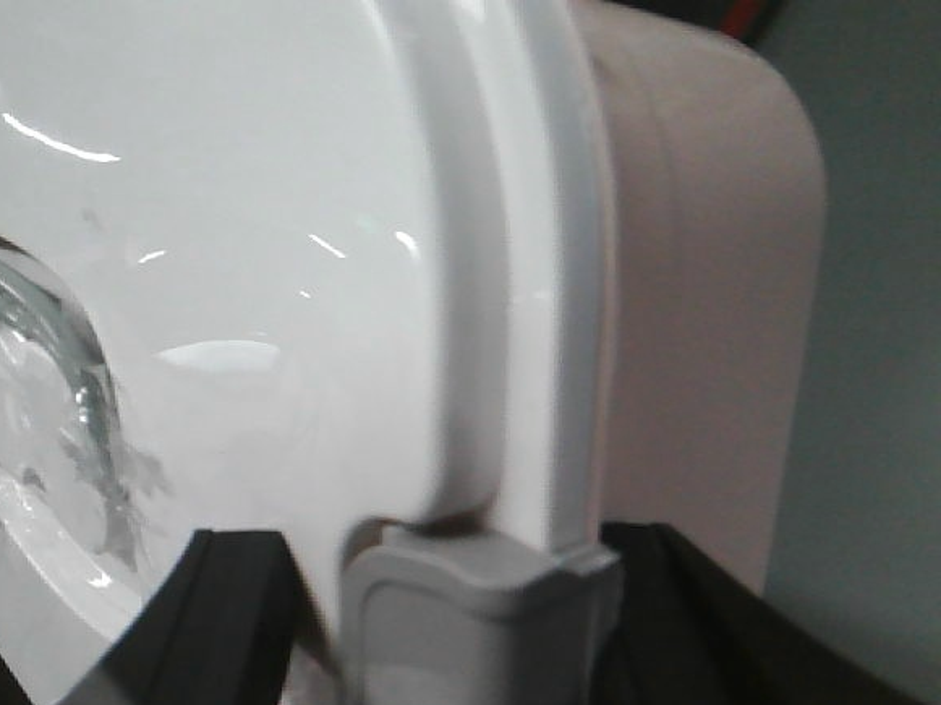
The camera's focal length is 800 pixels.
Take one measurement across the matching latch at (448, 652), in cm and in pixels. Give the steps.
Actual size ≈ 3.0 cm
Edges: (342, 652), (598, 652)
Apparent size = 598 − 342 = 256 px
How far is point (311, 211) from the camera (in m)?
0.091
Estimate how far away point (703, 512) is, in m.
0.131
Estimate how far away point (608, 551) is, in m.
0.088
